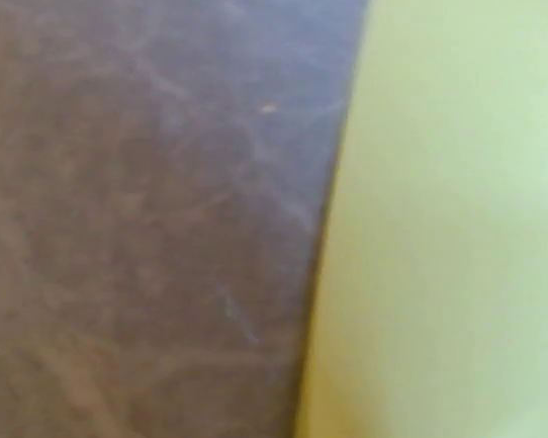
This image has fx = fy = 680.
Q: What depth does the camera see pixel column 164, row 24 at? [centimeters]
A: It's roughly 7cm from the lens.
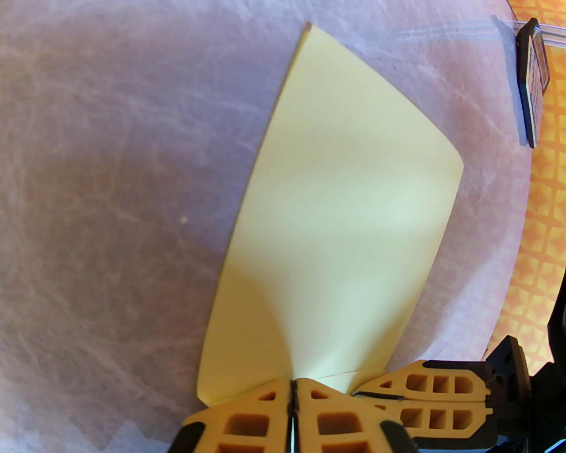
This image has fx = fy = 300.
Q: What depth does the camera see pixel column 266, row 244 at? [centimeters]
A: It's roughly 7cm from the lens.
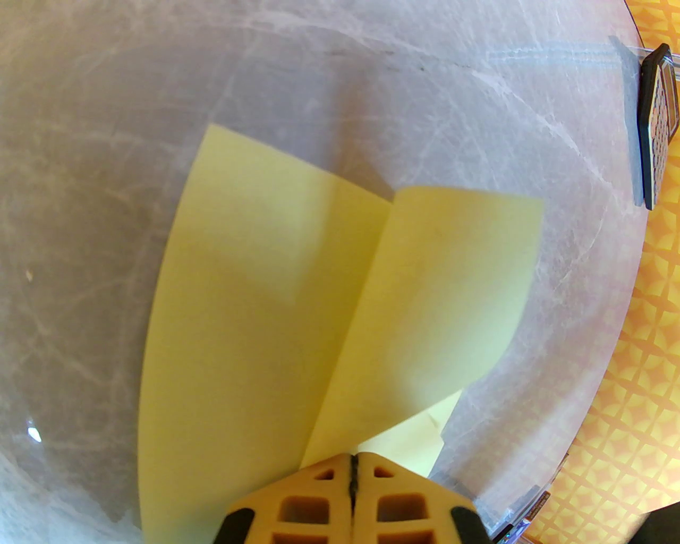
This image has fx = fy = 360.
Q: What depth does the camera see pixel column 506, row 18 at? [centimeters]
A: It's roughly 7cm from the lens.
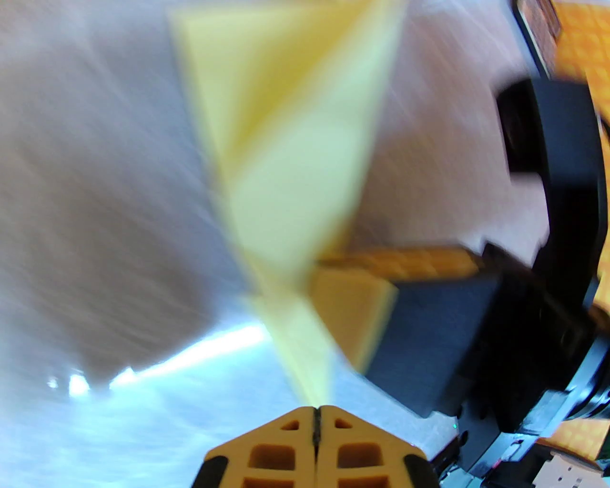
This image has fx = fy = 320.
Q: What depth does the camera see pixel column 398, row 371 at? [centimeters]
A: It's roughly 10cm from the lens.
